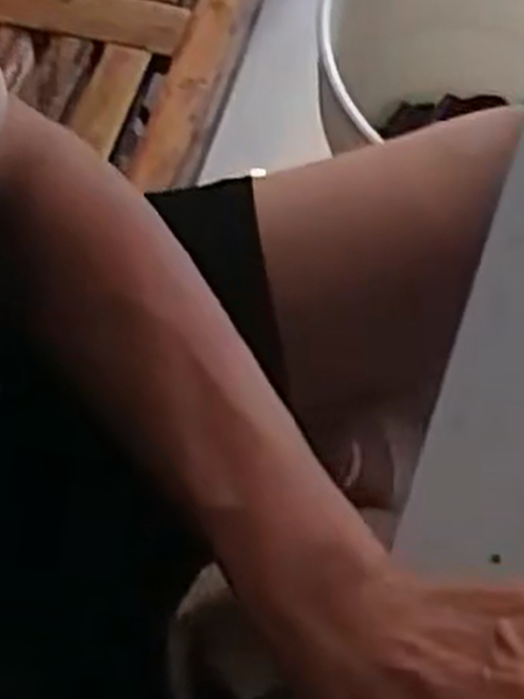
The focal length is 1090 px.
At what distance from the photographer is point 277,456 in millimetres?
380

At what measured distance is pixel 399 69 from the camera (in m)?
1.008

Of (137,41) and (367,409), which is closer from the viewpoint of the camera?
(367,409)

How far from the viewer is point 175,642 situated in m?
0.516

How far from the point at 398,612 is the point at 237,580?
0.177 feet

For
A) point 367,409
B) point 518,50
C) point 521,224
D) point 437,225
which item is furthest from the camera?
point 518,50

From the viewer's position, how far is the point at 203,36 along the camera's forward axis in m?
0.817

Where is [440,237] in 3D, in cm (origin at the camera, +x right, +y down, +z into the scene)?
(8.3, -5.2, 50.3)

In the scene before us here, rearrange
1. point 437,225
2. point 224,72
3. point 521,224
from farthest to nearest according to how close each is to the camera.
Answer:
point 224,72 > point 437,225 > point 521,224

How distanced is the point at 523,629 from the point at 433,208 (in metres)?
0.227

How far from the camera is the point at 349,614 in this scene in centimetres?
35.1

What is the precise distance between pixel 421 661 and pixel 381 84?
2.553ft

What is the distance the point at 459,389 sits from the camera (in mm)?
420

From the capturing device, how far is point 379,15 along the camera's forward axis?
0.954m

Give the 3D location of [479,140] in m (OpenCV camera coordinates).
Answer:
(0.100, -0.096, 0.493)

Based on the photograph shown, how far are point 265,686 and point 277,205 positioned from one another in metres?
0.227

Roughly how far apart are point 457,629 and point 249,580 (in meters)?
0.069

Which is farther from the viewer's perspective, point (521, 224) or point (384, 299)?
point (384, 299)

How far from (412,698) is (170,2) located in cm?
63.5

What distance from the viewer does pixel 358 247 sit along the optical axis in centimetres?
52.5

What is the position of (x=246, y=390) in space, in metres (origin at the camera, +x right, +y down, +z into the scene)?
(-0.005, 0.014, 0.388)

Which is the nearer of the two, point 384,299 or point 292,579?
point 292,579

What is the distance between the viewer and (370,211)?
1.712 feet
